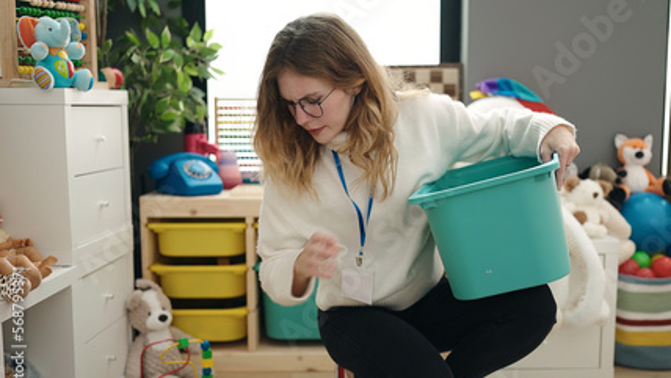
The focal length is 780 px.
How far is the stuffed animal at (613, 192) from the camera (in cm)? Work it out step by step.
Edges: (579, 173), (621, 208)
Actual size: about 20.0 cm
Apparent size = sqrt((621 - 579)^2 + (208 - 173)^2) = 55 px
Distance = focal length * actual size / apparent size = 780 * 20.0 / 55 = 283.6 cm
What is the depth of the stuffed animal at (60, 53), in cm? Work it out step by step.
Edges: (19, 19), (91, 88)
Actual size: about 26.7 cm
Apparent size = sqrt((91 - 19)^2 + (88 - 19)^2) = 100 px
Distance = focal length * actual size / apparent size = 780 * 26.7 / 100 = 208.3 cm
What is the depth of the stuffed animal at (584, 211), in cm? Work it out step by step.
Edges: (589, 179), (589, 237)
Actual size: about 19.9 cm
Apparent size = 237 - 179 = 58 px
Distance = focal length * actual size / apparent size = 780 * 19.9 / 58 = 267.6 cm
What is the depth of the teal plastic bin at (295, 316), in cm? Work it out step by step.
Edges: (262, 315), (317, 315)
Actual size: about 18.8 cm
Apparent size = 317 - 262 = 55 px
Distance = focal length * actual size / apparent size = 780 * 18.8 / 55 = 266.6 cm
